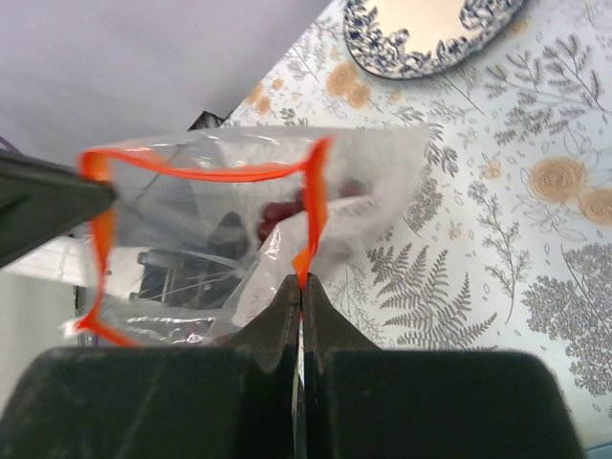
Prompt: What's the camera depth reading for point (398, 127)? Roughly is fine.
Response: About 418 mm.

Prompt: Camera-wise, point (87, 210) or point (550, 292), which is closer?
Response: Point (87, 210).

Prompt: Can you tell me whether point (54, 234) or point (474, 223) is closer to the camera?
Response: Point (54, 234).

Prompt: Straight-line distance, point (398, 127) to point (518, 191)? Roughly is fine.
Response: About 146 mm.

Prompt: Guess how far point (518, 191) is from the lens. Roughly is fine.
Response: About 333 mm.

